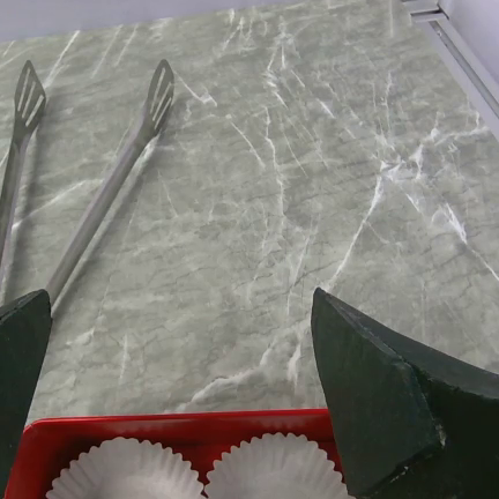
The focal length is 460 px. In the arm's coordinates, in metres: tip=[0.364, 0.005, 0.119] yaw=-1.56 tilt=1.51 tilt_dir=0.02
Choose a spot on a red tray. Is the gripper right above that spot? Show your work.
Red tray: pixel (201, 437)
Spot straight below the gripper: (210, 406)
Error right in the image ~ -0.002 m
Error up in the image ~ -0.020 m
Image right, in the arm's axes = (cos(yaw), sin(yaw)) = (cos(-1.56), sin(-1.56)) = (0.011, -1.000)
Image up, in the arm's axes = (-sin(yaw), cos(yaw)) = (1.000, 0.011)
Move = error right * image right + error up * image up = -0.002 * (0.011, -1.000) + (-0.020) * (1.000, 0.011) = (-0.020, 0.002) m
Target = tip + move = (0.364, 0.005) + (-0.020, 0.002) = (0.344, 0.007) m
Length of the move = sqrt((-0.020)**2 + 0.002**2) = 0.02010 m
Lined up (within 0.02 m)? 0.02010 >= 0.02, so no
